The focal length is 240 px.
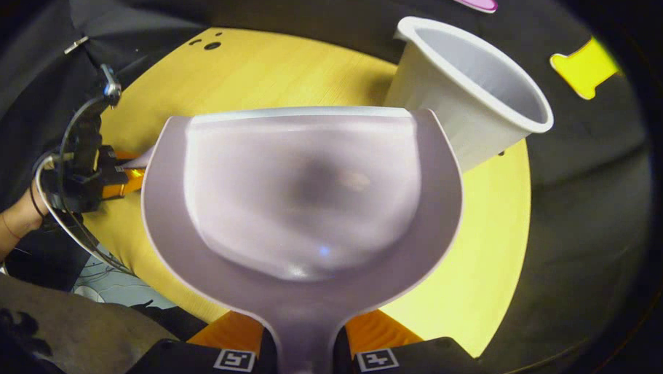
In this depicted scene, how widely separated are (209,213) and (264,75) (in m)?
0.477

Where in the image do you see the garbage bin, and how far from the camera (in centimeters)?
[474,106], 20.5 centimeters

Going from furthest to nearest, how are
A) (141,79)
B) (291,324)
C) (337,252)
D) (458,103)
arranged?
1. (141,79)
2. (458,103)
3. (337,252)
4. (291,324)

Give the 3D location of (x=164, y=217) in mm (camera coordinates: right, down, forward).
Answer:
(-105, 22, 118)

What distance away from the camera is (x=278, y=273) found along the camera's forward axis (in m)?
0.139

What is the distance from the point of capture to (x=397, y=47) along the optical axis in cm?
48.5

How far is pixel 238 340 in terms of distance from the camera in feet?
0.250

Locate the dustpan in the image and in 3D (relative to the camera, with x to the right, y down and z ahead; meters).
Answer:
(300, 194), at (-0.022, 0.006, 0.160)

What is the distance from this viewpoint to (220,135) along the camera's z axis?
164 millimetres

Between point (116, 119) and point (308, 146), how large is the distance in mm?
633

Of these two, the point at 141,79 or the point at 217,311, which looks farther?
the point at 141,79

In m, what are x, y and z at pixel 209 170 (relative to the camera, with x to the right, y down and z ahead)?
(-0.092, -0.014, 0.158)

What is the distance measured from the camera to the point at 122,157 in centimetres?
27.4

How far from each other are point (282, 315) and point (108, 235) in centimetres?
43.2

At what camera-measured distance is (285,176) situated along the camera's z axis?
0.531 feet

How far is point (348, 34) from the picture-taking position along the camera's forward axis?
0.509 metres

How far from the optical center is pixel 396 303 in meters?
0.289

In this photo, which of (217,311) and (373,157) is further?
(217,311)

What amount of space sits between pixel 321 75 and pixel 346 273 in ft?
1.676
